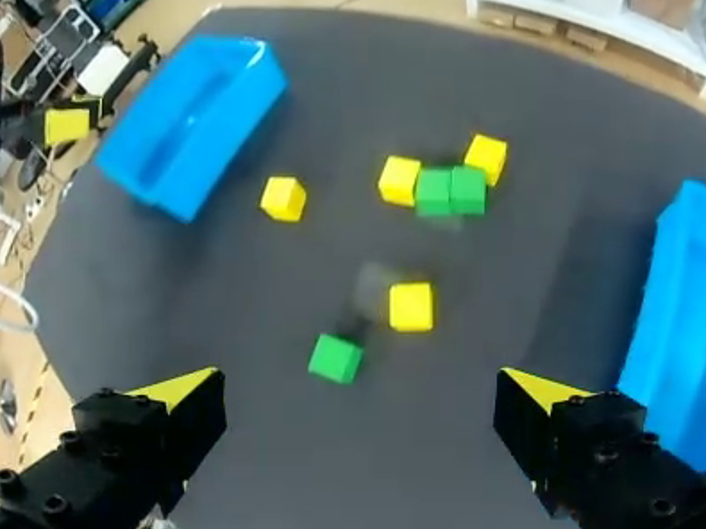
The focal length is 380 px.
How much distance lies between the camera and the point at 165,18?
85.17 inches

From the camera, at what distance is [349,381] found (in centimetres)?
30.3

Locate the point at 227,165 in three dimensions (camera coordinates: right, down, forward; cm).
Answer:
(-14.9, -11.5, 41.9)

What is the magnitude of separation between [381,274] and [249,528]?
27.8 cm

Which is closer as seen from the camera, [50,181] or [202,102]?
[202,102]

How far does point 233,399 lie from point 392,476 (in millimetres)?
161

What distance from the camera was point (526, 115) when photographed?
337mm

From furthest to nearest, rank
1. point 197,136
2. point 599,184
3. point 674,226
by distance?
point 197,136, point 599,184, point 674,226

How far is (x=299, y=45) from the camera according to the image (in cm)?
46.4

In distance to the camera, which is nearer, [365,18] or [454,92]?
[454,92]

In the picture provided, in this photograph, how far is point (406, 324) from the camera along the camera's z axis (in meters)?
0.28

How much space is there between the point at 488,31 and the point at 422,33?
1.21 m

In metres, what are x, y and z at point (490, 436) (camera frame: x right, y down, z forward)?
(0.106, 0.137, 0.261)

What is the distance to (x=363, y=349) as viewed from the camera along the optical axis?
1.028ft

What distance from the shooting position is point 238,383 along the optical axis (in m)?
0.34

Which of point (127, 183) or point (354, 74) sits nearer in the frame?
point (127, 183)

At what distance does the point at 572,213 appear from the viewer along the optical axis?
29.5 centimetres

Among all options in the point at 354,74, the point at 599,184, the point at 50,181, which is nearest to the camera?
the point at 599,184

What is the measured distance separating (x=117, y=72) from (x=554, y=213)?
8.068 feet

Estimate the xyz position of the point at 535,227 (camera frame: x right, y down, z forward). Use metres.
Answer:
(0.159, -0.031, 0.302)

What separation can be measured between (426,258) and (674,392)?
0.26m

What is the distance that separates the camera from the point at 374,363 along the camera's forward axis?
30.7 cm

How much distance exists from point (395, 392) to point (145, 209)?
1.246ft
